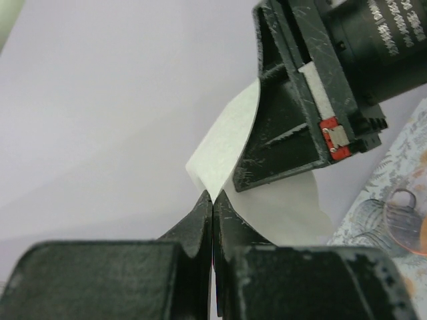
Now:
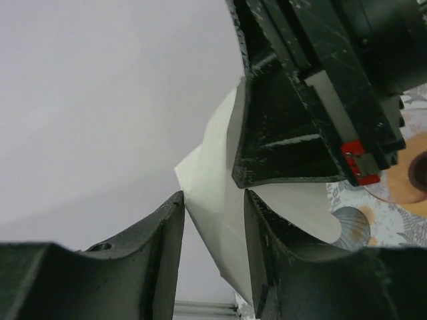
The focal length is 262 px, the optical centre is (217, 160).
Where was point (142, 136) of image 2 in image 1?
[183, 171]
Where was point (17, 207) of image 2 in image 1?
[64, 216]
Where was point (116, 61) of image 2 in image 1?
[173, 104]
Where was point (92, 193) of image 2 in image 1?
[129, 216]
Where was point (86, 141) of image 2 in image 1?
[134, 168]
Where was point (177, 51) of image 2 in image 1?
[226, 101]
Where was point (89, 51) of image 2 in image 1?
[154, 94]
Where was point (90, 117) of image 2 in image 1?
[142, 148]
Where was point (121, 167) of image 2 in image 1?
[159, 196]
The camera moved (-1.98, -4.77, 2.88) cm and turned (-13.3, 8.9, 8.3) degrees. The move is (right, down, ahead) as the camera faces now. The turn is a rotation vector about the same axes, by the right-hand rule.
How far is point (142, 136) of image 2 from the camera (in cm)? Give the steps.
Match in image 1: (183, 171)
Lens distortion: small
Corrected for the turn = (183, 171) rotated by (13.3, -8.9, -8.3) degrees = (137, 117)
Disparity in y = 117 - 136 = -19 px
Pixels from centre = 117 - 160 = -43 px
Depth = (focal length × move down - pixels from centre × move ahead) / disparity = (262 × (-4.77) - (-43) × 2.88) / (-19) = (-1249.74 - (-123.84)) / (-19) = -1125.9 / (-19) = 59.3 cm
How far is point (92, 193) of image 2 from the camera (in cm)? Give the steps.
Match in image 1: (129, 216)
Lens distortion: small
Corrected for the turn = (129, 216) rotated by (13.3, -8.9, -8.3) degrees = (89, 172)
Disparity in y = 172 - 193 = -21 px
Pixels from centre = 172 - 160 = 12 px
Depth = (focal length × move down - pixels from centre × move ahead) / disparity = (262 × (-4.77) - 12 × 2.88) / (-21) = (-1249.74 - 34.56) / (-21) = -1284.3 / (-21) = 61.2 cm
